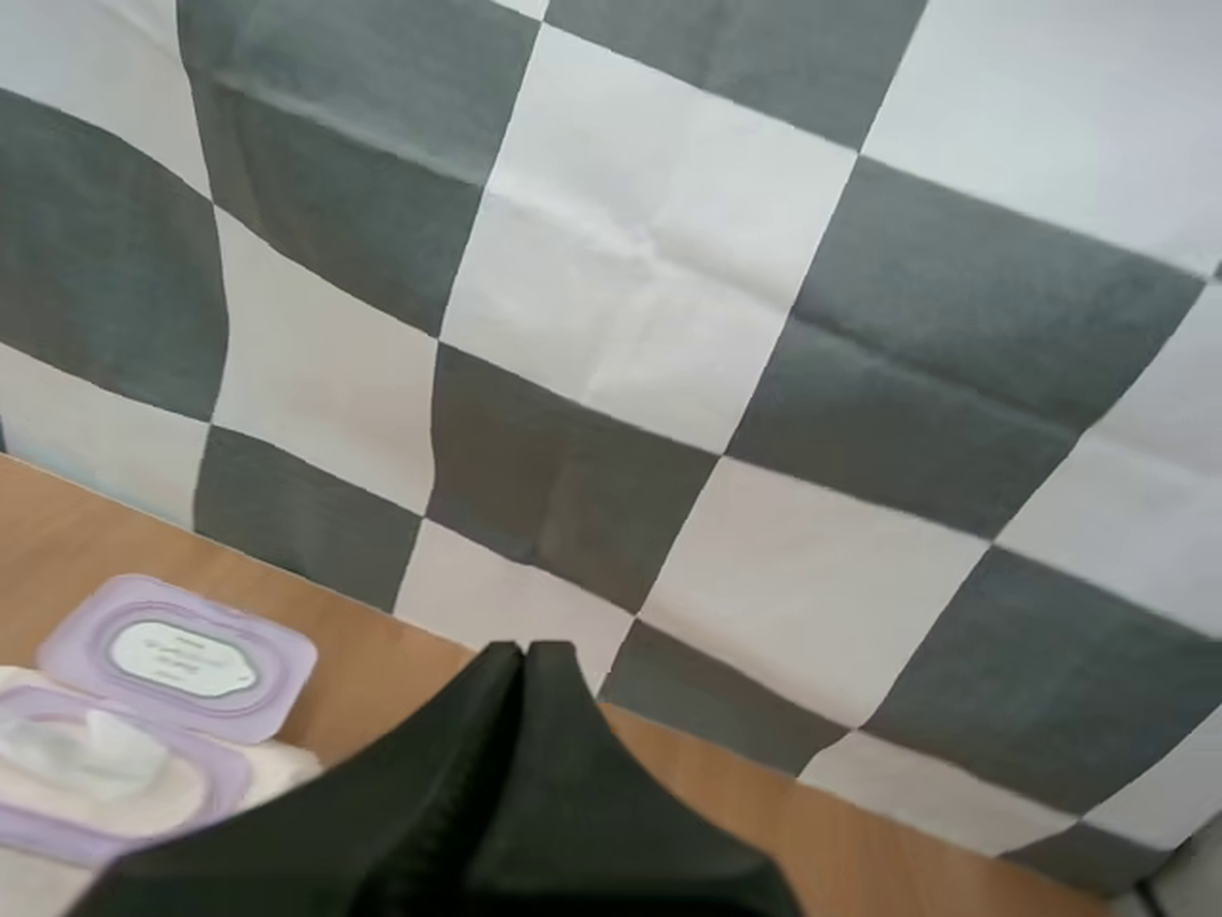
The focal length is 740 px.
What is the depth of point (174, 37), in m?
0.37
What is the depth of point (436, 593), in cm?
52.0
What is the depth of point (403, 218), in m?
0.37
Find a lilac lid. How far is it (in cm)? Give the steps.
Position in the image: (205, 667)
Endpoints: (68, 617), (295, 701)
Apparent span = √((295 − 68)² + (701 − 617)²) = 242 px
Physical span ≈ 11.5 cm
Depth = focal length × physical span ÷ apparent span = 740 × 11.5 ÷ 242 = 35.2 cm
